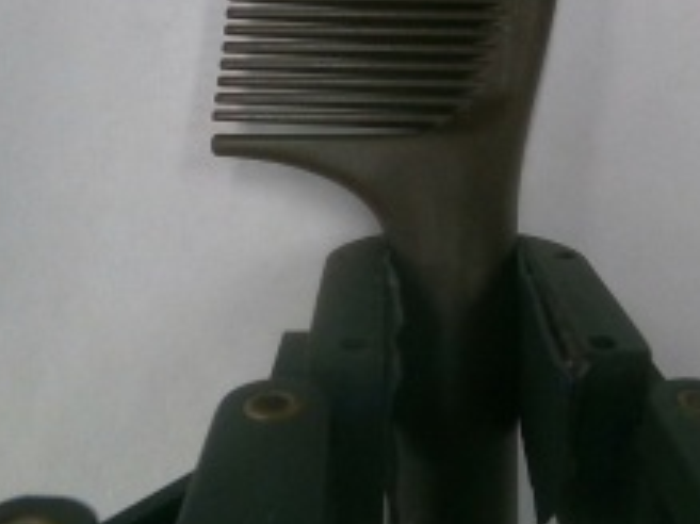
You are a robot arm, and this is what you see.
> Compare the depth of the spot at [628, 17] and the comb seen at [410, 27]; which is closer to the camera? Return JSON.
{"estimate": "comb seen at [410, 27]"}
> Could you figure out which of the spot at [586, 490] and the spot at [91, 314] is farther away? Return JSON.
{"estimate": "spot at [91, 314]"}
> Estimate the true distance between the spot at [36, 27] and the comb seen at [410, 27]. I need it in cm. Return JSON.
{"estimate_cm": 6.1}
